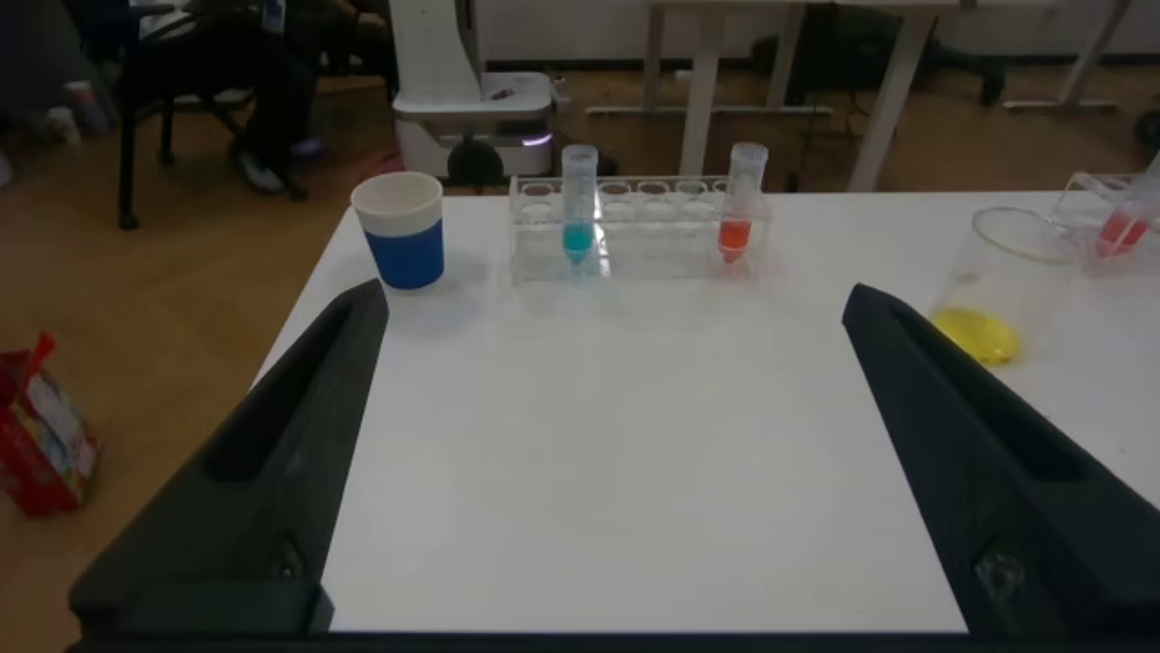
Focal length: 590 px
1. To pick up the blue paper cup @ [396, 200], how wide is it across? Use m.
Maybe 0.06 m.
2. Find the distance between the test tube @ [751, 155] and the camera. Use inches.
I'd estimate 20 in.
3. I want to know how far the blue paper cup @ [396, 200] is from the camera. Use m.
0.52 m or so.
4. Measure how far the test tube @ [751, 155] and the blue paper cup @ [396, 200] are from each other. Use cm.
About 31 cm, straight-line.
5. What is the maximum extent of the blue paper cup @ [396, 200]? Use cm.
I'd put the blue paper cup @ [396, 200] at 10 cm.
